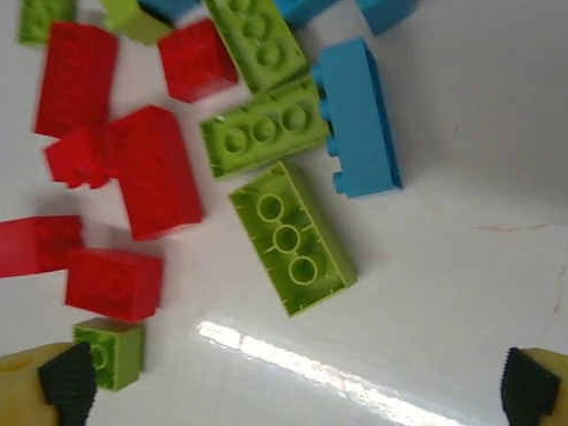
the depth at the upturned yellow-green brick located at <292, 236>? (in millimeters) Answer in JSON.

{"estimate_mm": 212}

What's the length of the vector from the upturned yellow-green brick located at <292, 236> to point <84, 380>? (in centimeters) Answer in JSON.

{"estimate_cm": 13.1}

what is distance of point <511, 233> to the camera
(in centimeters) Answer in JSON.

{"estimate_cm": 19.0}

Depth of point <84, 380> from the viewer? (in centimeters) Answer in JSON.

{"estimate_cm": 9.2}

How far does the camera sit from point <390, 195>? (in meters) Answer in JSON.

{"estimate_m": 0.208}

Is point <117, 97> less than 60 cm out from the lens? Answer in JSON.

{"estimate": true}

